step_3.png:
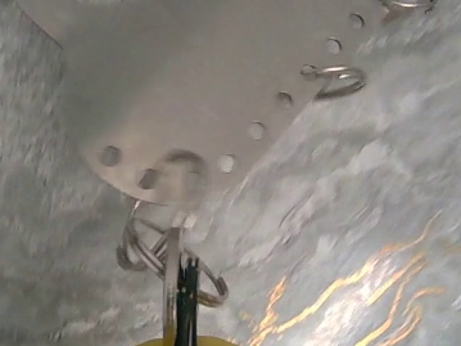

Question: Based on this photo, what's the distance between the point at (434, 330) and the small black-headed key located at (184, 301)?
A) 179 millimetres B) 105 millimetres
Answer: B

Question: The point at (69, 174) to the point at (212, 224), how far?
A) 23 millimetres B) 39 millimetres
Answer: B

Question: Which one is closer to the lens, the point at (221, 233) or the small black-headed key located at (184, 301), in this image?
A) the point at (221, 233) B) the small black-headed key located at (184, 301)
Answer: B

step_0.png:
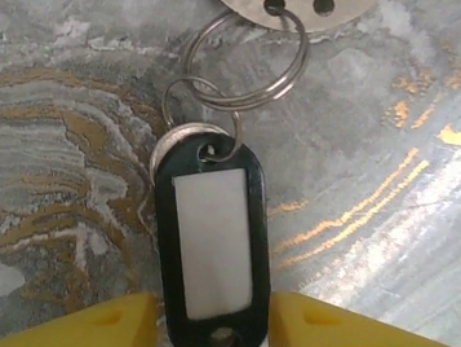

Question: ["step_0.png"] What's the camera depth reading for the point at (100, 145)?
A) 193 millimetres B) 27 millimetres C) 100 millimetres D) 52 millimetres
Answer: C

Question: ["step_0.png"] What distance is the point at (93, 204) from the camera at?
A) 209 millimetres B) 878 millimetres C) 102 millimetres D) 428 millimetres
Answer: C

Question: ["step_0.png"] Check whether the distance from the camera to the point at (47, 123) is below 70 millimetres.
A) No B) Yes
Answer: A

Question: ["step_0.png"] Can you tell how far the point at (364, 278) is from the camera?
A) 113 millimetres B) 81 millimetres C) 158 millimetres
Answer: A

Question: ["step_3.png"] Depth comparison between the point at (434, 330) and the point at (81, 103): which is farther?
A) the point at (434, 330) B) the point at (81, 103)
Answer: A

